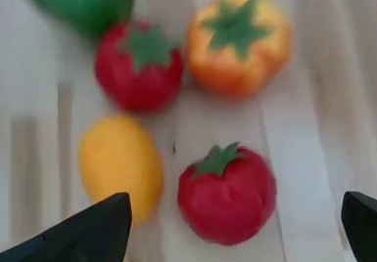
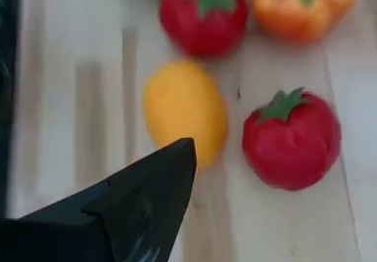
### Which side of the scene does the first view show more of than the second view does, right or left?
Right.

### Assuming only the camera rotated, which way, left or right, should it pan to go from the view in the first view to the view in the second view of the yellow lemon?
Left.

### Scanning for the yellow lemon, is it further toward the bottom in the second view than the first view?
No.

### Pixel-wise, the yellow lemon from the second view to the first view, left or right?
Left.

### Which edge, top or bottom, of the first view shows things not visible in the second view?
Top.

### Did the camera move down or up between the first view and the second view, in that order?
Down.

